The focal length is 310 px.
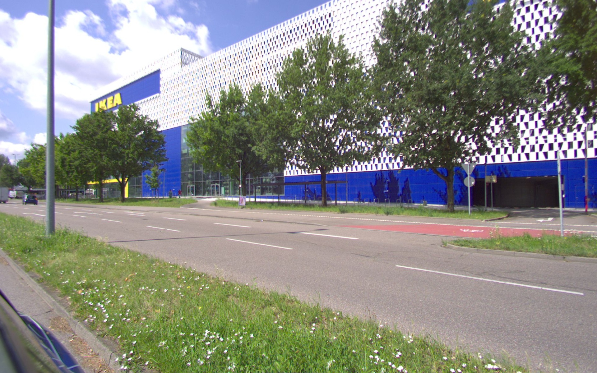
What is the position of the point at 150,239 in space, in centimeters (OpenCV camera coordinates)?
(-475, 174, 1023)

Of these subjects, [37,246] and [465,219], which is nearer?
[37,246]

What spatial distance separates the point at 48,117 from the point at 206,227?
7.97 meters

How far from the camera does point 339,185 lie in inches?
1716

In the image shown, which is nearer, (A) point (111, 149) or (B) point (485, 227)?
(B) point (485, 227)

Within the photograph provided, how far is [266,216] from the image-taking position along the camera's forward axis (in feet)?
72.7

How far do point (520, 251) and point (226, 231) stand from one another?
10211 millimetres

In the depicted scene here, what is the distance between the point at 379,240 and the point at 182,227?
923cm

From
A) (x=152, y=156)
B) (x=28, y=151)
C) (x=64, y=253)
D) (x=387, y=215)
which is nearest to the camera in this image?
(x=64, y=253)

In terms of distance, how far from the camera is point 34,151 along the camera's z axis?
66.2 m

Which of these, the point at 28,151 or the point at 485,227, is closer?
the point at 485,227

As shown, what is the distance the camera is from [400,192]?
38.3 metres

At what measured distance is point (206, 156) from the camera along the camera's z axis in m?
32.6

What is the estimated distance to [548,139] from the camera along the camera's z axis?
29.8 metres

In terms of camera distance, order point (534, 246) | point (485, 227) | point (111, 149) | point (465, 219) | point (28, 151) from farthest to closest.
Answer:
point (28, 151) > point (111, 149) > point (465, 219) > point (485, 227) > point (534, 246)

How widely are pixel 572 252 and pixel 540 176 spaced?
30474 millimetres

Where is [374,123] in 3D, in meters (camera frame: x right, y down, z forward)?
(6.29, -4.74, 24.32)

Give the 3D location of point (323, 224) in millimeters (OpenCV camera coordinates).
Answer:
(1608, 2080, 16817)

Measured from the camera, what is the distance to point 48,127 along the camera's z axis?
8.43m

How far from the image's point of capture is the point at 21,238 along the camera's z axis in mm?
7855

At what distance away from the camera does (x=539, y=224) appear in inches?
582

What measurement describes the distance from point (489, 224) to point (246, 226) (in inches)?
479

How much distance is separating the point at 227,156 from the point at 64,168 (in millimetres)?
36631
